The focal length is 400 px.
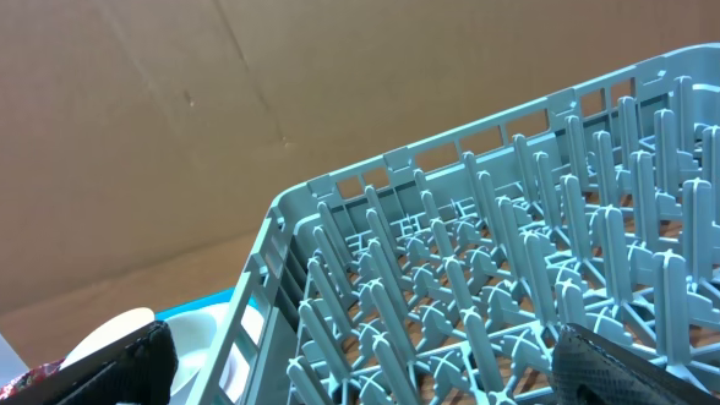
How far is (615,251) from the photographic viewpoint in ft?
0.859

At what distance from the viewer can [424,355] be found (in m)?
0.297

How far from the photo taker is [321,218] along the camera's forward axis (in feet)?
1.521

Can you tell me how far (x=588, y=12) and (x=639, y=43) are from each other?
8.7cm

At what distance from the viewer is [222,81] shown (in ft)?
1.841

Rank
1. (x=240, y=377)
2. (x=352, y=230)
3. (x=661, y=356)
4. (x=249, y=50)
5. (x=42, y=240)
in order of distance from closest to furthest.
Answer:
1. (x=661, y=356)
2. (x=240, y=377)
3. (x=352, y=230)
4. (x=249, y=50)
5. (x=42, y=240)

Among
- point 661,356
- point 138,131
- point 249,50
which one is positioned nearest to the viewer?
point 661,356

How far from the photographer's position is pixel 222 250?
0.649m

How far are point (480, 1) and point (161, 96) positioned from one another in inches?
18.18

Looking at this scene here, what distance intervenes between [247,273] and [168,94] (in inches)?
14.59

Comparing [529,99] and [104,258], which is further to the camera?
[104,258]

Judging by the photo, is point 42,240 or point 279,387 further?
point 42,240

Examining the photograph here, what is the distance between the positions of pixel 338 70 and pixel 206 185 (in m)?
0.279

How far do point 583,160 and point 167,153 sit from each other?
56.8cm

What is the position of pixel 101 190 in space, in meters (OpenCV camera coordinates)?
(-0.419, -0.020, 0.642)

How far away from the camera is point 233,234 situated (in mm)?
672

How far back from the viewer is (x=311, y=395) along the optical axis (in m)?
0.230

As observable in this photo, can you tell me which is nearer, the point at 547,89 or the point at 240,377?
the point at 240,377

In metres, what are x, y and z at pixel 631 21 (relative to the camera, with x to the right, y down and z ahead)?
(0.359, -0.240, 0.516)

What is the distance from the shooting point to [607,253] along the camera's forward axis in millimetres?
266

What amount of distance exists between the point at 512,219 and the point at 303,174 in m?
0.373

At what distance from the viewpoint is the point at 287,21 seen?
1.722ft

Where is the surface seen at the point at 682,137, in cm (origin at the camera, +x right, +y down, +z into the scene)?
(32.0, -6.4, 38.7)
